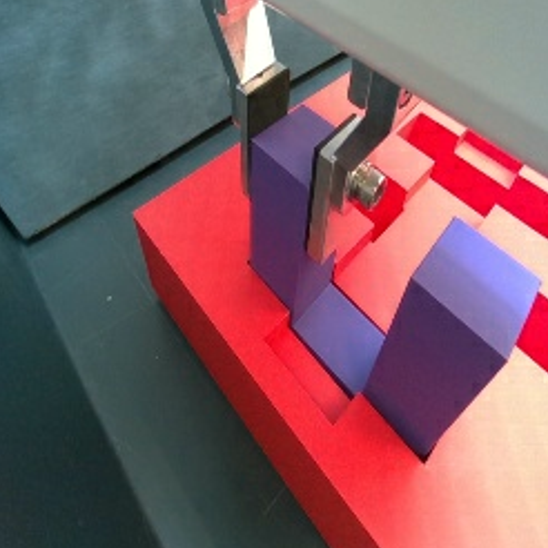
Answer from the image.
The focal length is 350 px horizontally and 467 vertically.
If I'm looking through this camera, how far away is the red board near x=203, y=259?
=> 7 inches
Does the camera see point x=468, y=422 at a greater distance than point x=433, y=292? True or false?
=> True
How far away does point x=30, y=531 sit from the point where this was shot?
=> 4 inches
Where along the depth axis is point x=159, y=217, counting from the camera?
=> 8 inches
